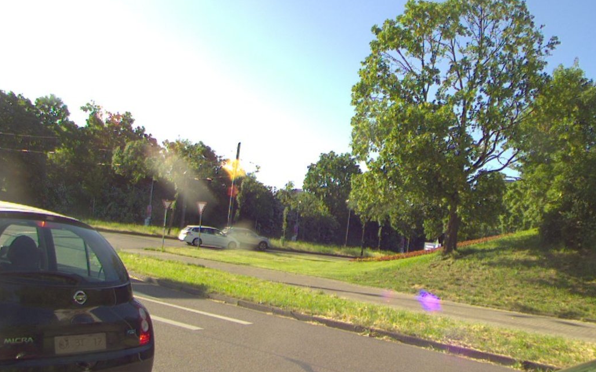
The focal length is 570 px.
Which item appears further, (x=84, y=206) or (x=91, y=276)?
(x=84, y=206)

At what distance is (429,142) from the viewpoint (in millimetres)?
20101

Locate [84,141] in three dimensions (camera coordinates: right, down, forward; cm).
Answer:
(-2874, -560, 7836)

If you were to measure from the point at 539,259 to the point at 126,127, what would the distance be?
65.8m

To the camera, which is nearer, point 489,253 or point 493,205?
point 493,205

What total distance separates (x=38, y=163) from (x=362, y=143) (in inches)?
2011

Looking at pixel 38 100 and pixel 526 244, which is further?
pixel 38 100

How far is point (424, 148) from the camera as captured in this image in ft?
64.6

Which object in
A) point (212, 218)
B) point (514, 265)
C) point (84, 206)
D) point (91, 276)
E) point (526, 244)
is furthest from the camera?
point (212, 218)

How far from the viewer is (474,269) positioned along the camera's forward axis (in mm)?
21410

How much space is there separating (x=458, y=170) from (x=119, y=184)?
65062 millimetres

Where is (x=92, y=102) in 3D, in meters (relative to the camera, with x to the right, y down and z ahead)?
(-26.99, -10.52, 77.33)

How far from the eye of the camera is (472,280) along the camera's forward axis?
20.2 meters

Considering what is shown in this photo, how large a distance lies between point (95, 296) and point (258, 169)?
5956 cm

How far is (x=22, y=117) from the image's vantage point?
65226 mm

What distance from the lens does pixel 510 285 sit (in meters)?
18.9

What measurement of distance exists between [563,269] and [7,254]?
18.7 m

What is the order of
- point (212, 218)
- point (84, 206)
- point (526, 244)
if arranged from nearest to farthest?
point (526, 244), point (84, 206), point (212, 218)

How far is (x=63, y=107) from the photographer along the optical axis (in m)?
77.0

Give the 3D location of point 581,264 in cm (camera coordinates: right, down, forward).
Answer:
(983, 262, 1951)

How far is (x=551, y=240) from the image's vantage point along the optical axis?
72.6 feet

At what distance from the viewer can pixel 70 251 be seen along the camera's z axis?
4000 millimetres

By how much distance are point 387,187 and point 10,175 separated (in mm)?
57696
